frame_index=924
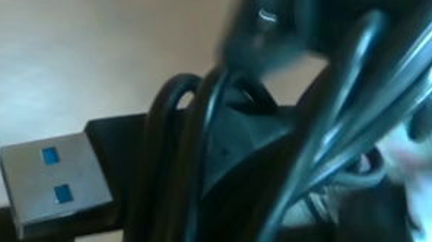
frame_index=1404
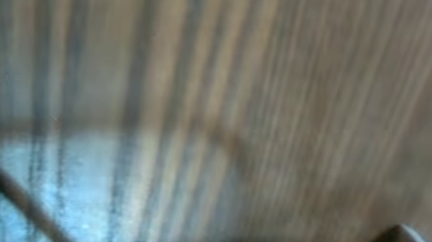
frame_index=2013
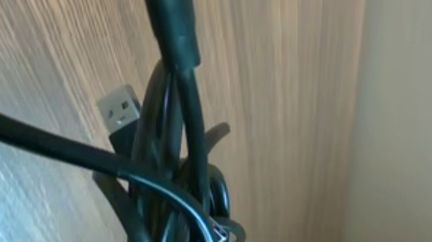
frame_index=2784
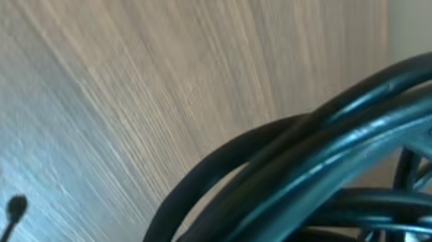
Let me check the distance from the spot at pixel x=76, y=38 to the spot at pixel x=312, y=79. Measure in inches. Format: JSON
{"value_in": 11.9}
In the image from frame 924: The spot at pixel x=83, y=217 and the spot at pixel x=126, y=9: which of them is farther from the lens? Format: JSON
{"value": "spot at pixel x=126, y=9"}
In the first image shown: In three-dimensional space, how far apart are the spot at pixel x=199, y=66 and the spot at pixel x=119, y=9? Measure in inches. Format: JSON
{"value_in": 4.9}
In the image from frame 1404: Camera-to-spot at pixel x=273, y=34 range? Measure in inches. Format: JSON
{"value_in": 3.4}
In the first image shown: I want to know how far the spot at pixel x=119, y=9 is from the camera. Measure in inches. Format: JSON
{"value_in": 17.8}
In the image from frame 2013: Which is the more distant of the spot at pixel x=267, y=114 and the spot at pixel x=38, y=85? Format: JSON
{"value": "spot at pixel x=267, y=114"}
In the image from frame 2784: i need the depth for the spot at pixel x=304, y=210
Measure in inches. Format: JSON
{"value_in": 2.9}
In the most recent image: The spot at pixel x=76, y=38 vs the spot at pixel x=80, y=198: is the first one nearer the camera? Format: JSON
{"value": true}
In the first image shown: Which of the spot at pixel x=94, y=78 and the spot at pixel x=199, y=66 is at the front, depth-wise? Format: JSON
{"value": "spot at pixel x=94, y=78"}
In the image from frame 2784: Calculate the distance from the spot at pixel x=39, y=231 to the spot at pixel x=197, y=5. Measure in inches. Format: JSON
{"value_in": 7.1}
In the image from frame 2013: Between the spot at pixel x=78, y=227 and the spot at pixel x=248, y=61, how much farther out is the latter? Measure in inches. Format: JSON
{"value_in": 3.4}
